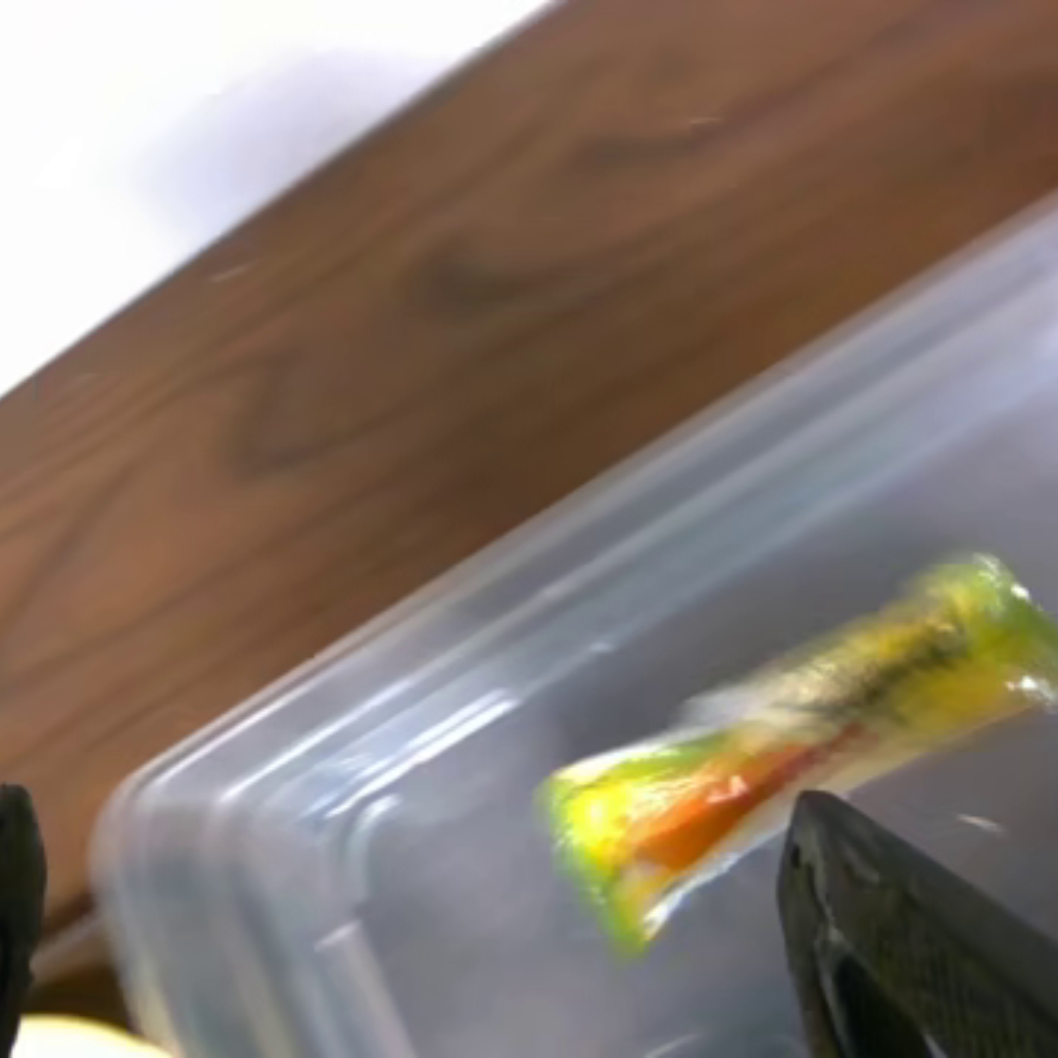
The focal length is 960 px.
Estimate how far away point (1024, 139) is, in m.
0.31
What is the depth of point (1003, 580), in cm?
26.0
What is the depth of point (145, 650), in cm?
34.0
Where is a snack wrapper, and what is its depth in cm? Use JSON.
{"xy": [959, 656], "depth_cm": 25.0}
